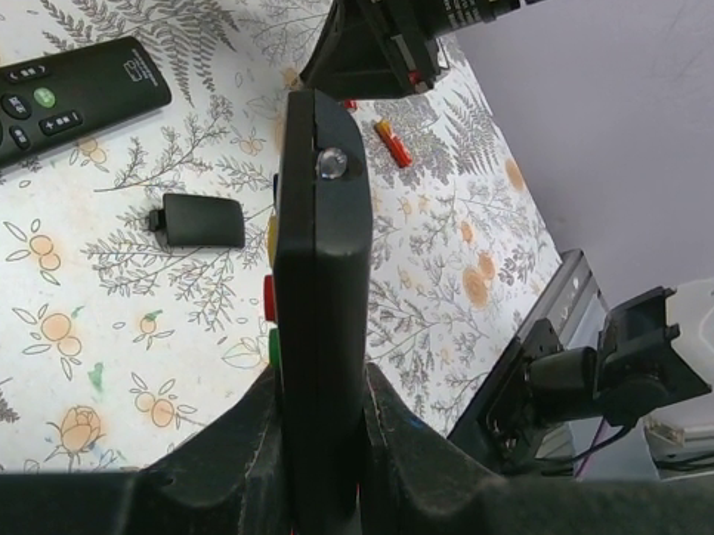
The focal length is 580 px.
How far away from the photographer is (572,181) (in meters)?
0.73

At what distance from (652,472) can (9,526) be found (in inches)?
32.69

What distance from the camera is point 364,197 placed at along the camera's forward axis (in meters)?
0.08

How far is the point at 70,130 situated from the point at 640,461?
0.72 m

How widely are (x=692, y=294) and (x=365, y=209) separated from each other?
439 millimetres

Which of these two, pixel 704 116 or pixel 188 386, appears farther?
pixel 704 116

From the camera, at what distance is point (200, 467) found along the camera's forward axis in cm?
7.6

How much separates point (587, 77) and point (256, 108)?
45.7cm

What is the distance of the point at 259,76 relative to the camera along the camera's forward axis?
39.3cm

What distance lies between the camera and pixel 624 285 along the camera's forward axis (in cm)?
75.0

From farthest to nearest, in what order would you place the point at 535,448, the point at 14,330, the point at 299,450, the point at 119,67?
the point at 535,448 > the point at 119,67 > the point at 14,330 > the point at 299,450

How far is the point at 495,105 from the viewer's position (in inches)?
29.07

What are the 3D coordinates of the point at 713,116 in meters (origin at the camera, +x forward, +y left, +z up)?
(0.637, -0.378, 0.160)

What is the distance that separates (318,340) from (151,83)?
0.26m

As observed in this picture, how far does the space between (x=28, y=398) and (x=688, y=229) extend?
0.70m

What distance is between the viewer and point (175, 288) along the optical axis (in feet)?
0.94

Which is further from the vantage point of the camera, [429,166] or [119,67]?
[429,166]

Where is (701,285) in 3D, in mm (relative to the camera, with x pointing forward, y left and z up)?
(439, -256, -14)

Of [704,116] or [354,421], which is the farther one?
[704,116]

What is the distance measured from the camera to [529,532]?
0.03 metres

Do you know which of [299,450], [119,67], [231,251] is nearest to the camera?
[299,450]

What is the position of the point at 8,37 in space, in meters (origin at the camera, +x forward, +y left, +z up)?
(0.265, 0.161, 0.106)

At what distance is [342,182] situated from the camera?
8.2 centimetres
